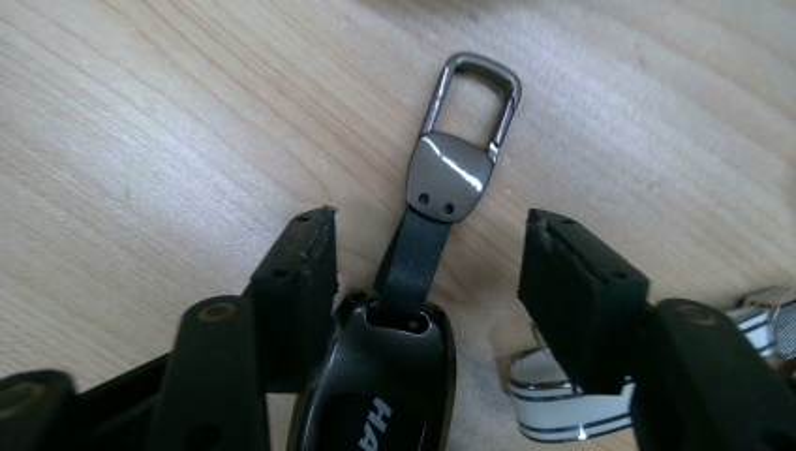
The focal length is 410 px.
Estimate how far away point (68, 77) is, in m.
0.105
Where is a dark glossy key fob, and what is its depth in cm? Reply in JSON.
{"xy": [374, 406], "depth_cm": 10.1}
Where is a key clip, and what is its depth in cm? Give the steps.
Pixel: (451, 166)
Endpoints: (431, 216), (489, 61)
Span in the image = √((489 - 431)² + (216 - 61)²) = 165 px
Real span ≈ 4.3 cm
Depth = focal length · real span / span in the image = 410 · 4.3 / 165 = 10.7 cm
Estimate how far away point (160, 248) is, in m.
0.112
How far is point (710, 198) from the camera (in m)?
0.114
